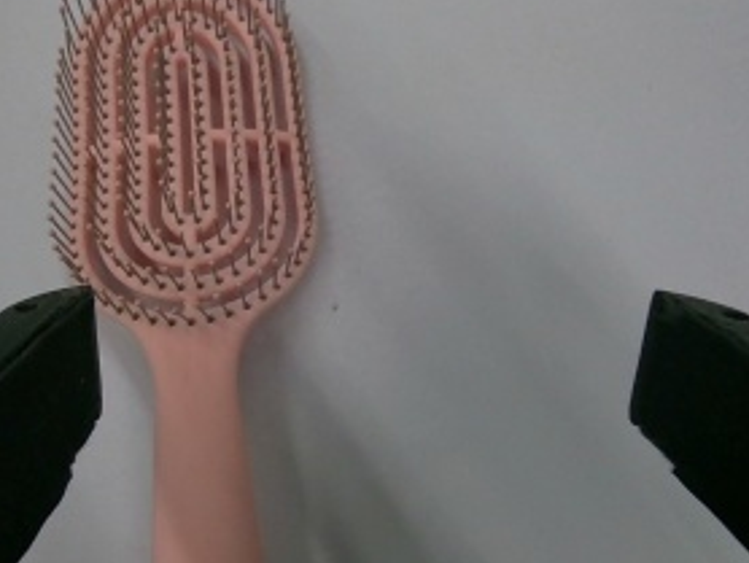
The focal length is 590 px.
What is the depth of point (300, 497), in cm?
15.3
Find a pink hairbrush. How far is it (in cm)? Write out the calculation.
Location: (187, 222)
Opposite edges: (68, 263), (305, 263)
Size in the image = 305 - 68 = 237 px
Actual size ≈ 6.5 cm
Distance from the camera = focal length · actual size / size in the image = 590 · 6.5 / 237 = 16.2 cm
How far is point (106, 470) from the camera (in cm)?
15.3
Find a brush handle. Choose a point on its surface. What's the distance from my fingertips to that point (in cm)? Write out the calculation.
Where the fingertips would meet: pixel (352, 298), depth ≈ 11.2 cm
Brush handle: pixel (206, 526), depth ≈ 13.1 cm
Ahead = object depth - fingertip depth = 13.1 - 11.2 = 1.9 cm
Right of the fingertips ≈ -3.1 cm
Down from the fingertips ≈ 5.2 cm
Total distance = √(ahead² + right² + down²) = √(1.9² + (-3.1)² + 5.2²) = 6.3 cm
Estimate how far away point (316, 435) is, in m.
0.158
